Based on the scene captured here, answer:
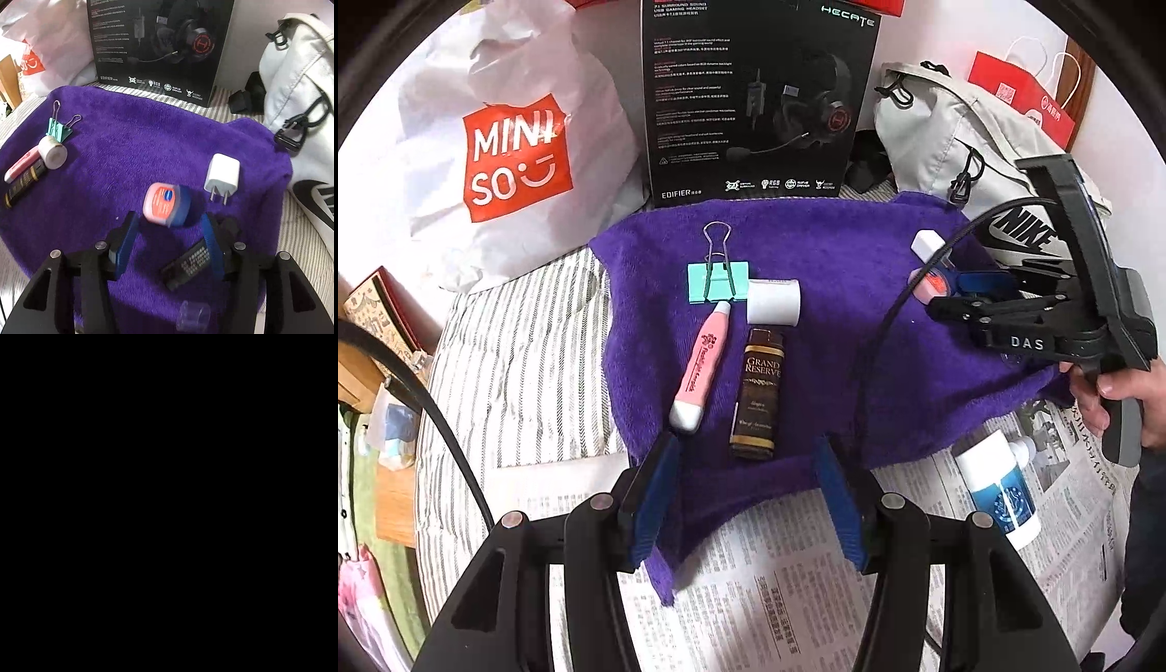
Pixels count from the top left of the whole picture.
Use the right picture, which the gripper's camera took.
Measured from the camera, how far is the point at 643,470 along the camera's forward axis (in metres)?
0.089

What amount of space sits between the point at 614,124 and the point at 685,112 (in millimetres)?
66

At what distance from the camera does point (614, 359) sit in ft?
0.493

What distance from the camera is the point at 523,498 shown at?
0.443 ft

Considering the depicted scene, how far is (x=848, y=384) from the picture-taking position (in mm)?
187

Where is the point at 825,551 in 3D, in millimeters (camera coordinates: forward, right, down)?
(138, 40, 99)

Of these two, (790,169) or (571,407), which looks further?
(790,169)

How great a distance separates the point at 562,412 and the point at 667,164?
0.765 ft

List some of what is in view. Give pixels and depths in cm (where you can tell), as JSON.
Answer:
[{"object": "black cable", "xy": [881, 331]}, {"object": "mint green binder clip", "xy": [719, 282], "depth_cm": 21.1}]

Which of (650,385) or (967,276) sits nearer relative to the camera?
(650,385)

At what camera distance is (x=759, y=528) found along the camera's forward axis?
145 mm

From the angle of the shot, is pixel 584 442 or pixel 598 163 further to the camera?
pixel 598 163

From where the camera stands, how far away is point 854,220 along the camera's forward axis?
10.21 inches

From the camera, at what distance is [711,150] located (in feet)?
0.820

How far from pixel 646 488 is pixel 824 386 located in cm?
13.0

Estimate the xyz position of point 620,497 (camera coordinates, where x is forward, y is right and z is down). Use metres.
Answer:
(0.077, -0.035, 0.038)

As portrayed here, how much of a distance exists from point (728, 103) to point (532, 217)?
0.619 ft

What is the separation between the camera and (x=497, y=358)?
18.8 cm
